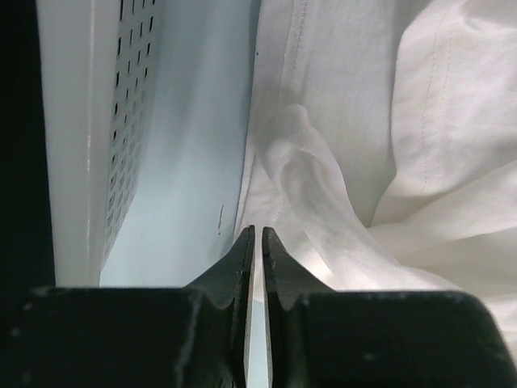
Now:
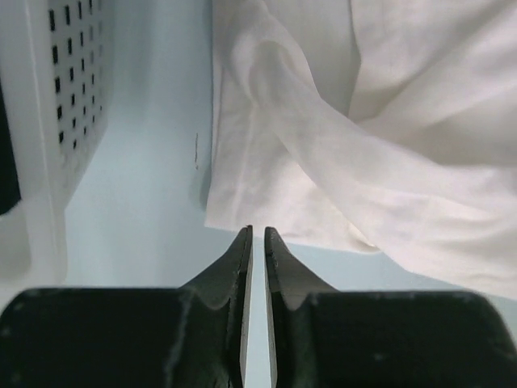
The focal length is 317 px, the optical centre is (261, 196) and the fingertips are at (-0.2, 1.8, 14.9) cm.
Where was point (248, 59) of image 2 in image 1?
[283, 159]
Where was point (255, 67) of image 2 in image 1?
[290, 166]
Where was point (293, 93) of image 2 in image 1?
[325, 205]
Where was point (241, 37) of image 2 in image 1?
[278, 141]
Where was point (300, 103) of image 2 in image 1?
[331, 215]
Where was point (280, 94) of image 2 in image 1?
[312, 199]
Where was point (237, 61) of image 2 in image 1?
[271, 160]
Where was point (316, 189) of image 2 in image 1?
[332, 276]
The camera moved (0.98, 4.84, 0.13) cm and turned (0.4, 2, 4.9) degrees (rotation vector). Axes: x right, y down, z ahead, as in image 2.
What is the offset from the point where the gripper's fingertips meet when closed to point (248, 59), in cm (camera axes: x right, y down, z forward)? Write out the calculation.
Match in image 1: (283, 159)
Lens distortion: small
Without the rotation = (283, 159) rotated by (-0.4, -2, -4.9) degrees = (269, 160)
Disparity in y = 160 - 59 = 101 px
Pixels from centre = 160 - 196 = -36 px
Depth = (focal length · move down - pixels from centre · move ahead) / disparity = (317 · 4.84 - (-36) · 0.13) / 101 = (1534.28 - (-4.68)) / 101 = 1538.96 / 101 = 15.2 cm
Right of the camera = (x - centre x) · depth / focal length = (248 - 261) · 15.2 / 317 = -0.6 cm
Down from the camera = (y - centre y) · depth / focal length = (59 - 196) · 15.2 / 317 = -6.6 cm
From the fingertips = (right, down, depth) - fingertips = (-0.6, -6.6, 15.2) - (-0.2, 1.8, 14.9) = (-0.4, -8.4, 0.3) cm
Would closing now pinch that exact spot? no
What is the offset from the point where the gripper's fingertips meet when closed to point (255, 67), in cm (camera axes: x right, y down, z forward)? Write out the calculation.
Match in image 1: (290, 166)
Lens distortion: small
Without the rotation = (290, 166) rotated by (-0.4, -2, -4.9) degrees = (276, 166)
Disparity in y = 166 - 67 = 99 px
Pixels from centre = 166 - 196 = -30 px
Depth = (focal length · move down - pixels from centre · move ahead) / disparity = (317 · 4.84 - (-30) · 0.13) / 99 = (1534.28 - (-3.9)) / 99 = 1538.18 / 99 = 15.5 cm
Right of the camera = (x - centre x) · depth / focal length = (255 - 261) · 15.5 / 317 = -0.3 cm
Down from the camera = (y - centre y) · depth / focal length = (67 - 196) · 15.5 / 317 = -6.3 cm
From the fingertips = (right, down, depth) - fingertips = (-0.3, -6.3, 15.5) - (-0.2, 1.8, 14.9) = (-0.1, -8.1, 0.6) cm
Would closing now pinch that exact spot? no
